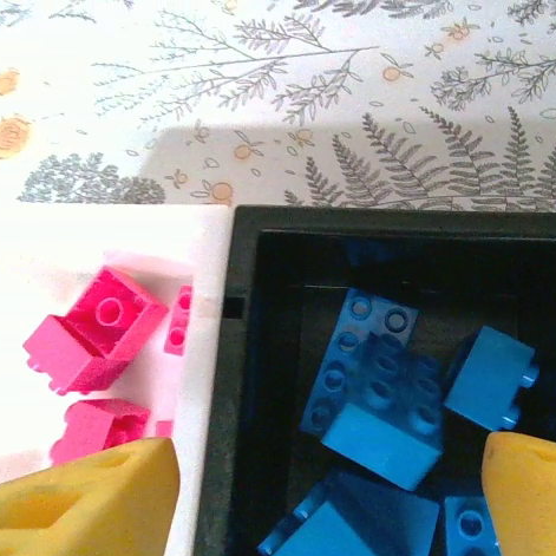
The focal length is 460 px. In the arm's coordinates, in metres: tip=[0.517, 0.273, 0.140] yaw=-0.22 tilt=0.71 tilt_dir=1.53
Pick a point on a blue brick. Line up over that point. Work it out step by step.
Blue brick: at (386, 427)
Where the gripper would land: (357, 439)
Gap right in the image ≈ 0.009 m
Gap up in the image ≈ 0.004 m
Image right, in the arm's axes = (cos(yaw), sin(yaw)) = (cos(-0.22), sin(-0.22)) = (0.976, -0.218)
Image up, in the arm's axes = (-sin(yaw), cos(yaw)) = (0.218, 0.976)
Move = gap right * image right + gap up * image up = 0.009 * (0.976, -0.218) + 0.004 * (0.218, 0.976) = (0.010, 0.002) m
Target = tip + move = (0.517, 0.273) + (0.010, 0.002) = (0.527, 0.275) m
Distance to move = sqrt(0.010^2 + 0.002^2) = 0.010 m
Lined up already (within 0.02 m)? 0.010 < 0.02, so yes
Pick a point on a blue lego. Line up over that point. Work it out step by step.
Blue lego: at (491, 366)
Where the gripper would land: (357, 439)
Gap right in the image ≈ 0.046 m
Gap up in the image ≈ 0.023 m
Image right, in the arm's axes = (cos(yaw), sin(yaw)) = (cos(-0.22), sin(-0.22)) = (0.976, -0.218)
Image up, in the arm's axes = (-sin(yaw), cos(yaw)) = (0.218, 0.976)
Move = gap right * image right + gap up * image up = 0.046 * (0.976, -0.218) + 0.023 * (0.218, 0.976) = (0.050, 0.012) m
Target = tip + move = (0.517, 0.273) + (0.050, 0.012) = (0.567, 0.285) m
Distance to move = sqrt(0.050^2 + 0.012^2) = 0.051 m
Lined up already (within 0.02 m)? 0.051 >= 0.02, so no
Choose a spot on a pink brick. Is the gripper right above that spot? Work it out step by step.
Pink brick: at (100, 424)
Where the gripper would land: (357, 439)
Gap right in the image ≈ -0.110 m
Gap up in the image ≈ 0.005 m
Image right, in the arm's axes = (cos(yaw), sin(yaw)) = (cos(-0.22), sin(-0.22)) = (0.976, -0.218)
Image up, in the arm's axes = (-sin(yaw), cos(yaw)) = (0.218, 0.976)
Move = gap right * image right + gap up * image up = -0.110 * (0.976, -0.218) + 0.005 * (0.218, 0.976) = (-0.106, 0.029) m
Target = tip + move = (0.517, 0.273) + (-0.106, 0.029) = (0.411, 0.302) m
Distance to move = sqrt((-0.106)^2 + 0.029^2) = 0.110 m
Lined up (within 0.02 m)? 0.110 >= 0.02, so no
